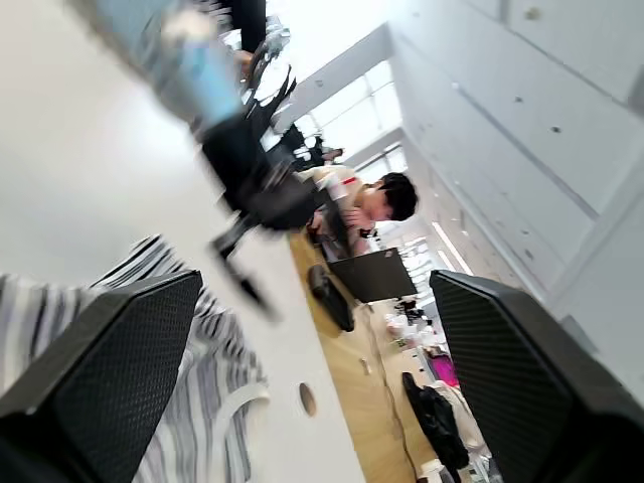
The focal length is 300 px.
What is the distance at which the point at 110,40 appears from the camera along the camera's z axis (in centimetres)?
21.6

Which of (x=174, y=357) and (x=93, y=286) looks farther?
(x=93, y=286)

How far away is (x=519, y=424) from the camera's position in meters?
0.06

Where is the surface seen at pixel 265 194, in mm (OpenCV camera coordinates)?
(-50, -61, 281)

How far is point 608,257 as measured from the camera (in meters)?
2.48

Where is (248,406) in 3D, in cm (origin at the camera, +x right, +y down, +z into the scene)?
(-6.8, 14.0, 29.5)

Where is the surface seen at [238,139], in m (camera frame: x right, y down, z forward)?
(-0.068, -0.104, 0.262)

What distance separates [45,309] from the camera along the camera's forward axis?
0.19 metres

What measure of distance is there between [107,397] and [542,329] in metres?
0.09

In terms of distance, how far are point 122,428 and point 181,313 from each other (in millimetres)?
32

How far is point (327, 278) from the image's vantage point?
0.74 metres

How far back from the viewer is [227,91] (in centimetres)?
24.7

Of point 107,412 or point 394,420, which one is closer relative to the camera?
point 107,412

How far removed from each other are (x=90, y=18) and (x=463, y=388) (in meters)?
0.31

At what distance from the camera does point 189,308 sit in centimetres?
9.5

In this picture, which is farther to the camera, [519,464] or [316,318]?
[316,318]

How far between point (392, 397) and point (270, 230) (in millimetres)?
805

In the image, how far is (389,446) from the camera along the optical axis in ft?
2.18

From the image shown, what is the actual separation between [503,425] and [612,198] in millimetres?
2980

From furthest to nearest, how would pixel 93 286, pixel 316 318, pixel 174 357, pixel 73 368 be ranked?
pixel 316 318 > pixel 93 286 > pixel 174 357 > pixel 73 368

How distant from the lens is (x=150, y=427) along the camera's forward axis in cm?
7.5

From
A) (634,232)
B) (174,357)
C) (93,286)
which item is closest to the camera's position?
(174,357)

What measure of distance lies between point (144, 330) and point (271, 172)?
9.19 inches
